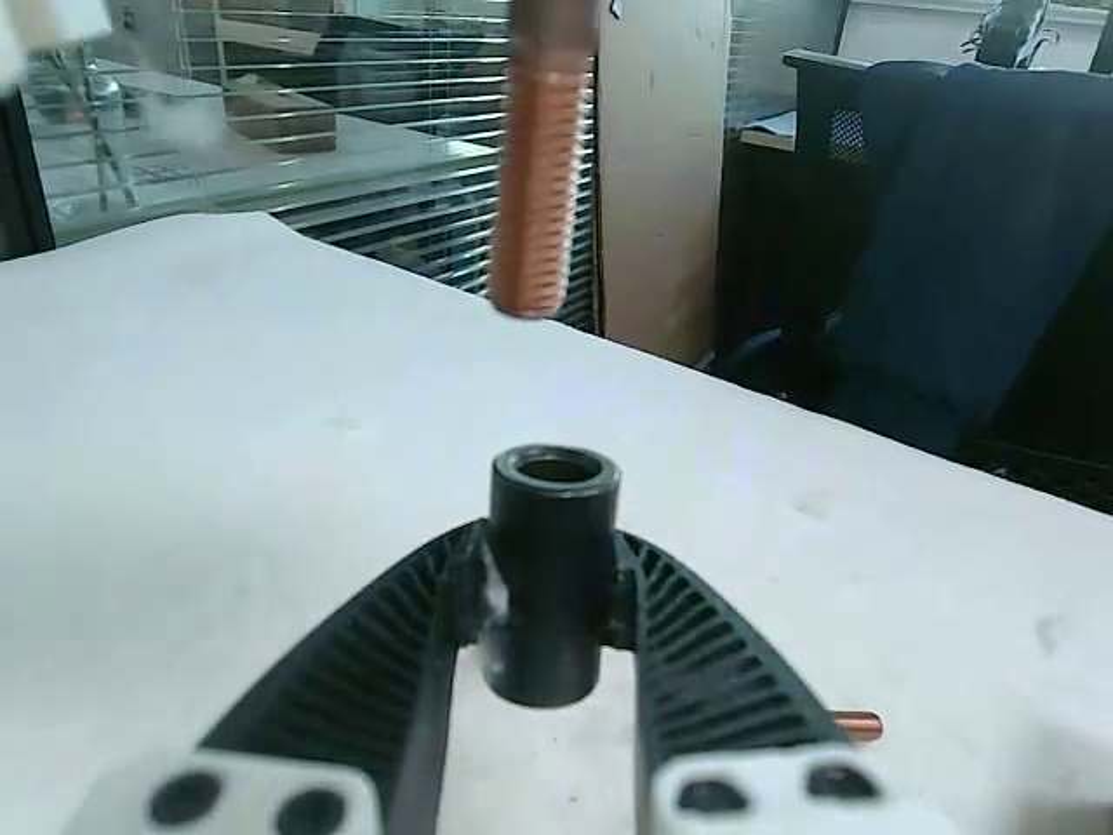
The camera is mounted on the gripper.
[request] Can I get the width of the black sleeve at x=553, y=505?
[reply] 2.0cm
